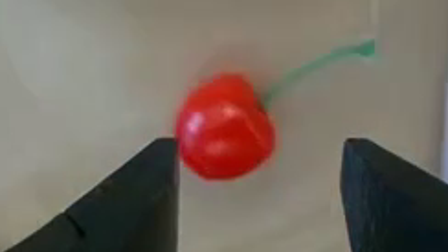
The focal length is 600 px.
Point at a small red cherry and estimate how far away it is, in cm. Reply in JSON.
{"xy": [223, 122], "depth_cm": 14.5}
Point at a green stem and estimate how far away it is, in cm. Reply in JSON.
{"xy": [362, 50], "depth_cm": 15.4}
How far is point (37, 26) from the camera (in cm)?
15.3
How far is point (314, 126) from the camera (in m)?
0.162
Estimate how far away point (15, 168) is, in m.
0.167
